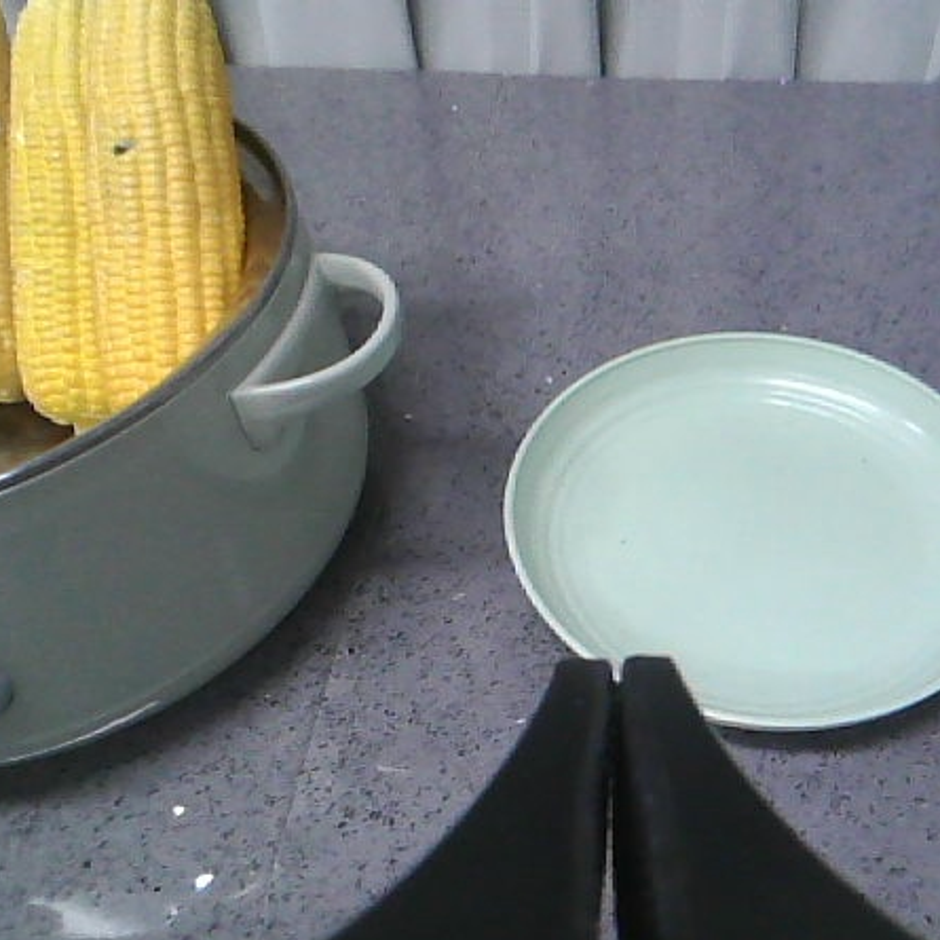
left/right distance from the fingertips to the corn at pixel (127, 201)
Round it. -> left by 6 inches
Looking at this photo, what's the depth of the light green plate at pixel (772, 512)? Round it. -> 16 inches
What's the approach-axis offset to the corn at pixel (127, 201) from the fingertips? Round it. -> 10 inches
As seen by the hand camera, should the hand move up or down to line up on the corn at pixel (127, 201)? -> up
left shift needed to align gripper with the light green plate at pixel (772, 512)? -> no
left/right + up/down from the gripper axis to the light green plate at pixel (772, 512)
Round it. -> right by 3 inches, down by 4 inches
